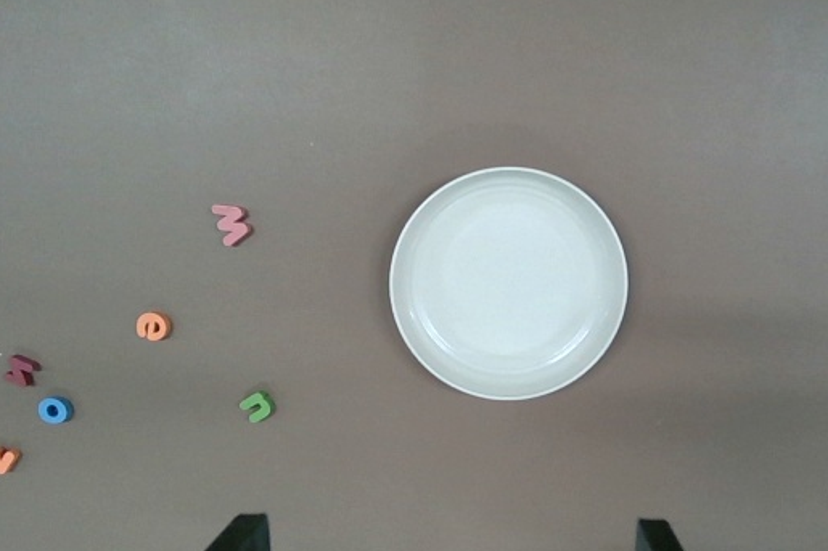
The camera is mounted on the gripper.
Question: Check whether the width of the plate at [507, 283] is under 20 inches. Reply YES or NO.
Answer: YES

